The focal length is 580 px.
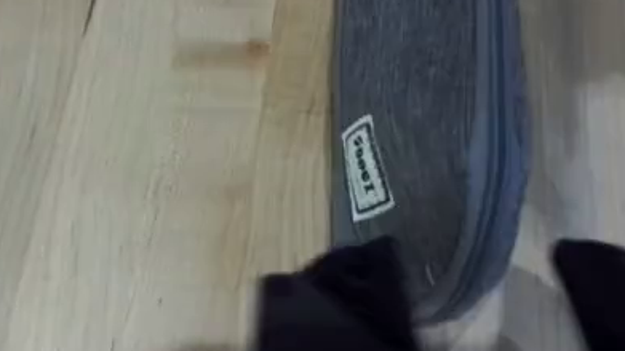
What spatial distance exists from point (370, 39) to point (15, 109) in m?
0.17

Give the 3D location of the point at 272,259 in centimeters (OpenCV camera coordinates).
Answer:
(-1.7, 3.7, 25.5)

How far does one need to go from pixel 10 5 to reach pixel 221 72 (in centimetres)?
11.2

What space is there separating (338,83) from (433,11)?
6.1cm

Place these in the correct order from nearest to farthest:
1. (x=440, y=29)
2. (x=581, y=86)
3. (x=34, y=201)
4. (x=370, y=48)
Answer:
(x=440, y=29), (x=370, y=48), (x=34, y=201), (x=581, y=86)

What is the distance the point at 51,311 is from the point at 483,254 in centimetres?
17.8

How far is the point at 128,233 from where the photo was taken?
259mm

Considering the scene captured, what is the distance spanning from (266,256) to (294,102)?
7.7 centimetres

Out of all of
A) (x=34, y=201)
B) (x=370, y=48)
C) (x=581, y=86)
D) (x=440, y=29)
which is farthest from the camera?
(x=581, y=86)

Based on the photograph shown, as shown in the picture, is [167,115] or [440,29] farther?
[167,115]

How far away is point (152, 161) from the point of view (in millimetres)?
272

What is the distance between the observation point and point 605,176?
0.27m

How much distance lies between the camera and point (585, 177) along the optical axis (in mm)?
269

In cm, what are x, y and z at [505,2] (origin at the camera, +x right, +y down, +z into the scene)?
(6.4, -5.7, 19.2)

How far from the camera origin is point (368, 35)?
0.24m

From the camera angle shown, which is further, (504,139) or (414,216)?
(414,216)

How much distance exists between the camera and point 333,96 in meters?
0.26

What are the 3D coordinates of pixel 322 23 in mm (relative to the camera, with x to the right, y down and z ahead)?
(5, -77, 300)

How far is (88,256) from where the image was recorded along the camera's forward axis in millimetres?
255

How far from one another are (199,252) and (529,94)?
176mm

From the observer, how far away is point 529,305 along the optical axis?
0.811 ft

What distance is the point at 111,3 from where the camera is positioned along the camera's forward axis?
30.4cm

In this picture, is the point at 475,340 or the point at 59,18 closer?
the point at 475,340
